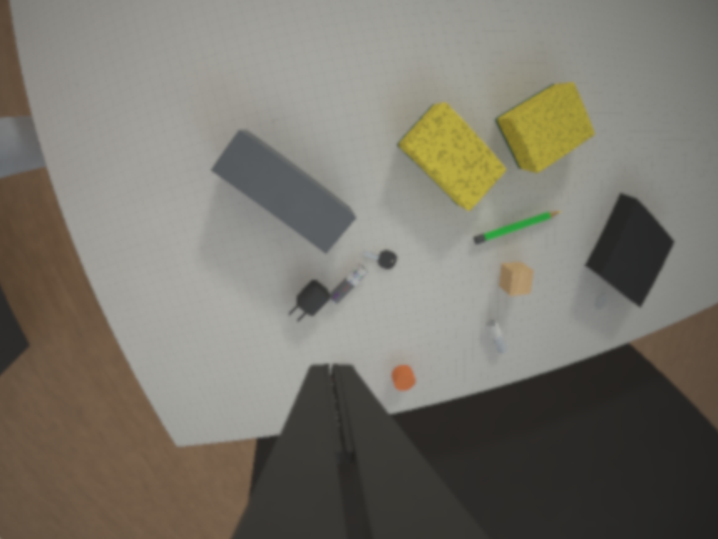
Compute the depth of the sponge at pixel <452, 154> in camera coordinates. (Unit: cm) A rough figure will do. 35
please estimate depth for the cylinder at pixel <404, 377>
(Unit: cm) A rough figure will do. 45
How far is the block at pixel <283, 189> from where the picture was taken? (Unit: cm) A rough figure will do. 33
